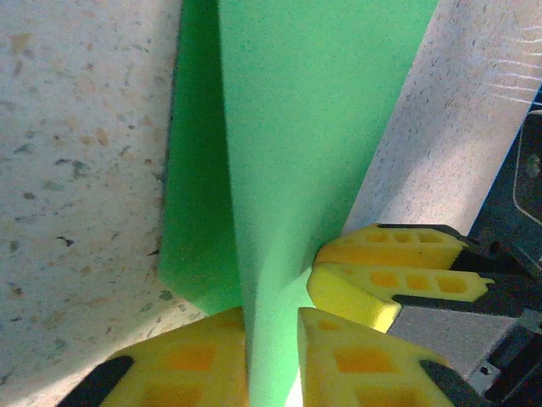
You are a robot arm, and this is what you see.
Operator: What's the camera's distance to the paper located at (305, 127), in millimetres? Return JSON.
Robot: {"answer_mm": 100}
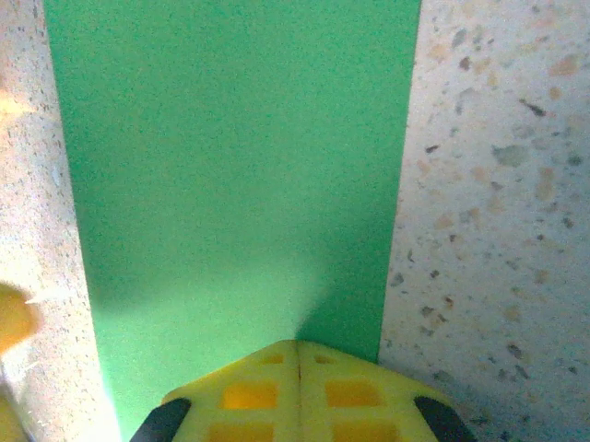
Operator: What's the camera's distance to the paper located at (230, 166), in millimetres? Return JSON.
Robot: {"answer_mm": 94}
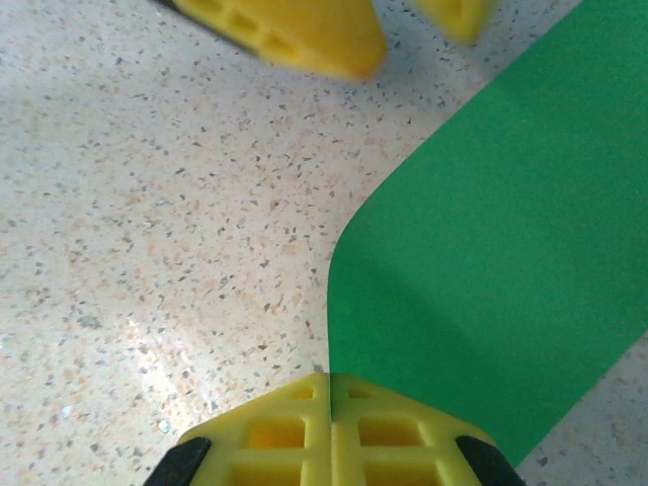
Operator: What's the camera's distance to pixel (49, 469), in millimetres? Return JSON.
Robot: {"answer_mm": 150}
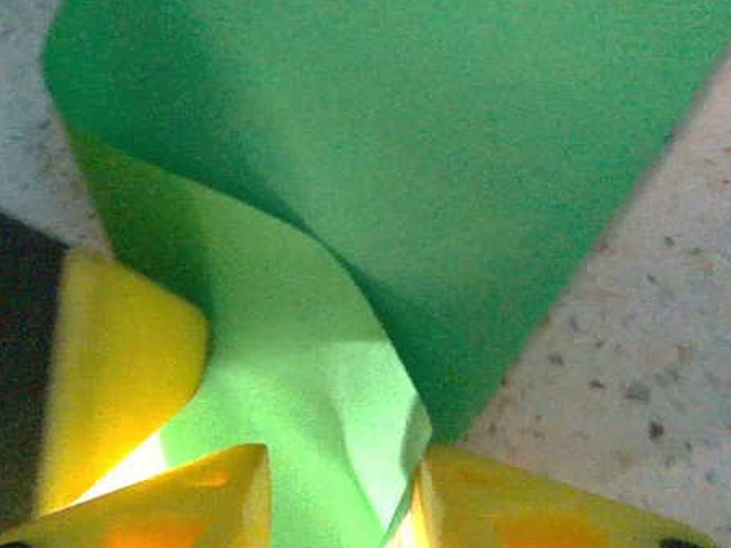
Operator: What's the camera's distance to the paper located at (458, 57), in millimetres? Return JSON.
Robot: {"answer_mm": 90}
